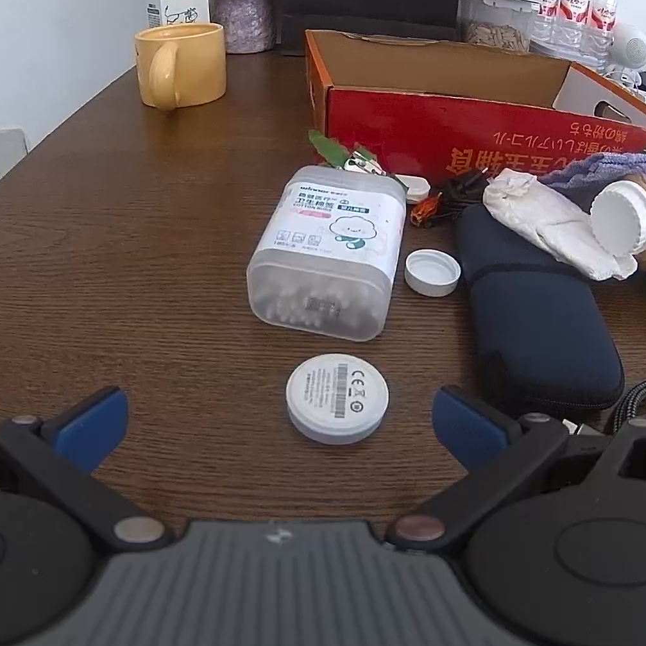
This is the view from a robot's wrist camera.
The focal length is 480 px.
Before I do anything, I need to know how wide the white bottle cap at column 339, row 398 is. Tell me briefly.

Approximately 4.0 cm.

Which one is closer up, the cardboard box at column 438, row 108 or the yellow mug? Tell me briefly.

The cardboard box, it seems.

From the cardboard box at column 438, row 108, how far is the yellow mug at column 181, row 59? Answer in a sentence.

That's roughly 26.8 cm.

